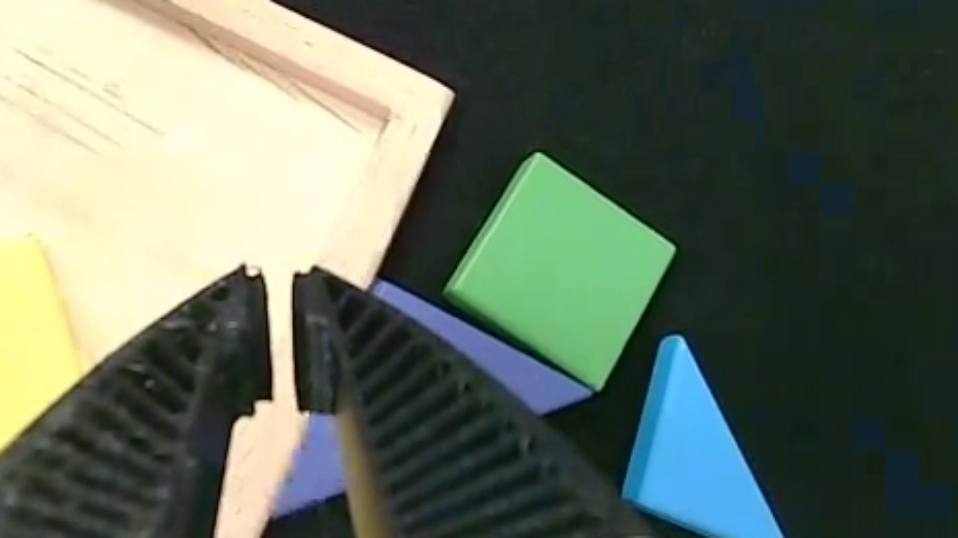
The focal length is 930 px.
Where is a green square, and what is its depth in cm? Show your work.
Location: (561, 269)
Endpoints: (487, 222), (640, 314)
Size in pixels = √((640 - 487)² + (314 - 222)²) = 179 px
True size ≈ 3.6 cm
Depth = focal length × true size / size in pixels = 930 × 3.6 / 179 = 18.7 cm
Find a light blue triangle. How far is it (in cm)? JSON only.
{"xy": [691, 475], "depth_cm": 18.2}
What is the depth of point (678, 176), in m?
0.206
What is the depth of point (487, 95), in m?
0.203
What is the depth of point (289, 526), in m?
0.174
